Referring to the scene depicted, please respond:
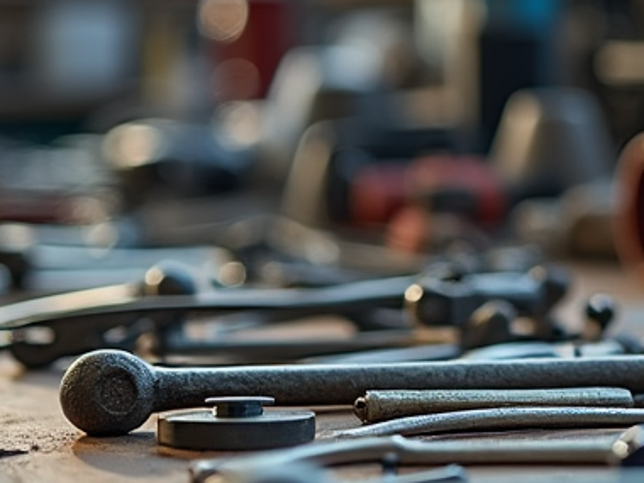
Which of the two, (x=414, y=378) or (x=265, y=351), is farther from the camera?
(x=265, y=351)

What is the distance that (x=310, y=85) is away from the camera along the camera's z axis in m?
2.86

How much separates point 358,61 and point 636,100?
977 mm

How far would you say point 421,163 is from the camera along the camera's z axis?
247 centimetres

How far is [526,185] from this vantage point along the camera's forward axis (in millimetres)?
2256

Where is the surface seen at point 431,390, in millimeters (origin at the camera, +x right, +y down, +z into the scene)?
(60, 82, 944)

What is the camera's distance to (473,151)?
110 inches

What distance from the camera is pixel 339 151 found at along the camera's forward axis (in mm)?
2389

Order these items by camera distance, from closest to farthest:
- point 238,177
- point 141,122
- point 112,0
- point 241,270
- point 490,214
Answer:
point 241,270 → point 490,214 → point 238,177 → point 141,122 → point 112,0

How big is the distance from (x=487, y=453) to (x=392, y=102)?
234 cm

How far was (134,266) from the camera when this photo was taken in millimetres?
1903

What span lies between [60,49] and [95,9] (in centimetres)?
21

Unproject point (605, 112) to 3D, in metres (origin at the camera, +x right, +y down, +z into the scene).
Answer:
(0.50, -0.23, 3.02)

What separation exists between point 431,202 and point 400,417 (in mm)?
1206

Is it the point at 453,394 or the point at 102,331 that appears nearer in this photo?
the point at 453,394

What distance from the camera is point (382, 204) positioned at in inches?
89.6

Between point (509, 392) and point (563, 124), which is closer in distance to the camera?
point (509, 392)

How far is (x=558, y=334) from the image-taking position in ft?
3.98

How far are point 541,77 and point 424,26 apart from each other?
1061mm

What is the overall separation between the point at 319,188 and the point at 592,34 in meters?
1.16

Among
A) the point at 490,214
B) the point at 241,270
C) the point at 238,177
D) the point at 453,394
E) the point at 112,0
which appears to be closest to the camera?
the point at 453,394

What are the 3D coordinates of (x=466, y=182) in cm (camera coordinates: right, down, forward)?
(18, -8, 220)

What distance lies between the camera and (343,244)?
6.82 feet
